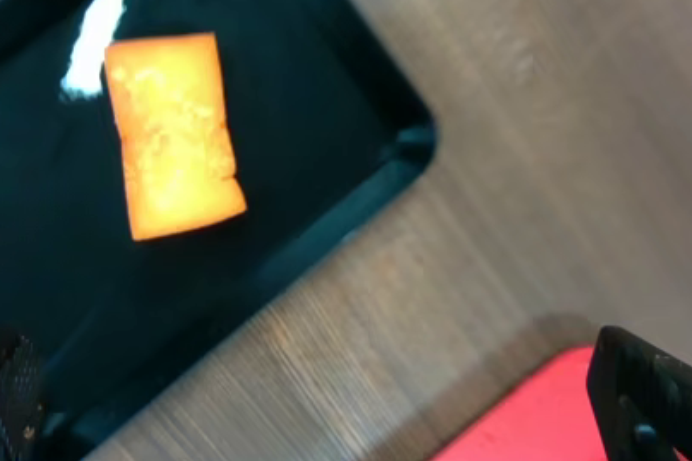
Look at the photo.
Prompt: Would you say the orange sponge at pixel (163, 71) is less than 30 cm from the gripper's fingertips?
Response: yep

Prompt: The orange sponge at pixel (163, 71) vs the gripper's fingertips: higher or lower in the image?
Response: higher

